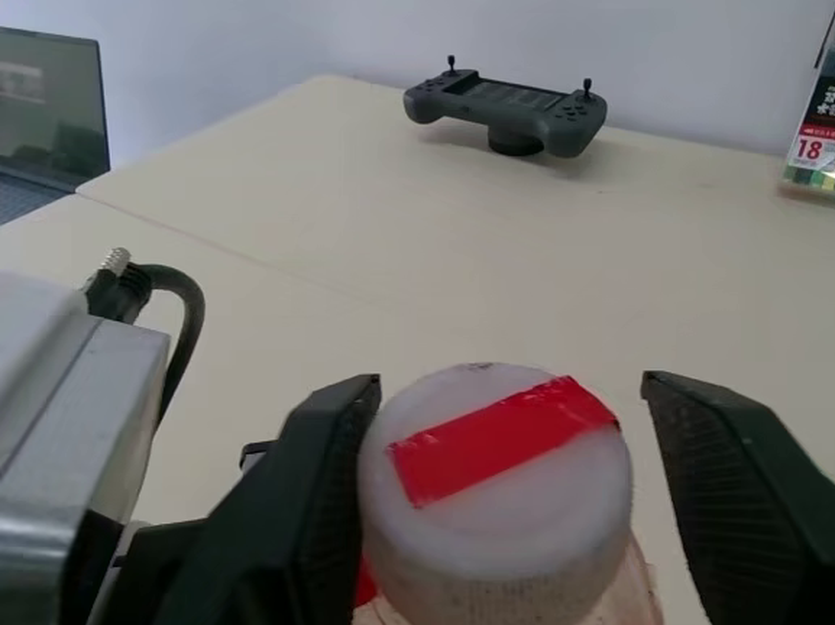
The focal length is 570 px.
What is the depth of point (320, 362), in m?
0.373
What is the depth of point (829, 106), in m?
0.470
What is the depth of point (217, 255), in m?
0.479
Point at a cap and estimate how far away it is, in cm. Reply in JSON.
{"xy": [492, 496], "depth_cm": 7.5}
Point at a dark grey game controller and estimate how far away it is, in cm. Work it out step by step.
Position in the image: (505, 110)
Endpoints: (404, 93), (601, 126)
Size in the image = √((601 − 404)² + (126 − 93)²) = 200 px
Real size ≈ 20.8 cm
Depth = focal length × real size / size in the image = 570 × 20.8 / 200 = 59.3 cm
